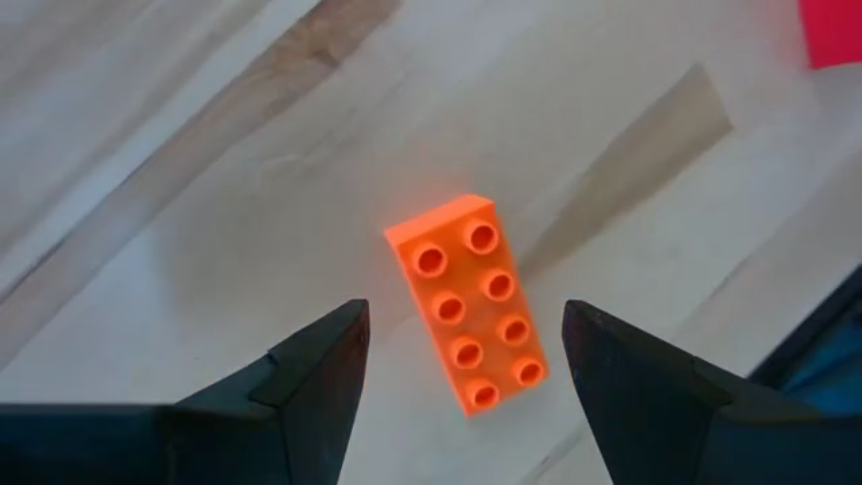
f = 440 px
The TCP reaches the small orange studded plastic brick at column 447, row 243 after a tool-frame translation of 0.2 inches left, 0.6 inches up and 0.8 inches forward.
